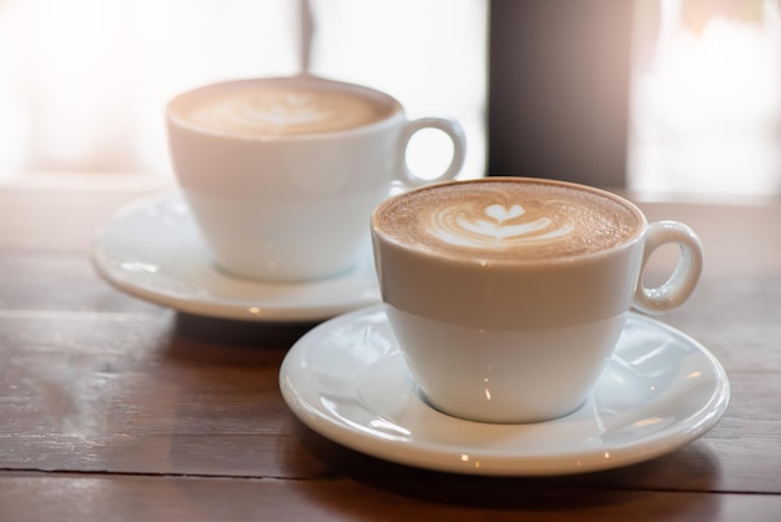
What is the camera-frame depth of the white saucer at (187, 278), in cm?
77.0
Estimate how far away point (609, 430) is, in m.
0.630
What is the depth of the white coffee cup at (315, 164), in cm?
76.9
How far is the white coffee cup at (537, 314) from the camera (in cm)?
62.3
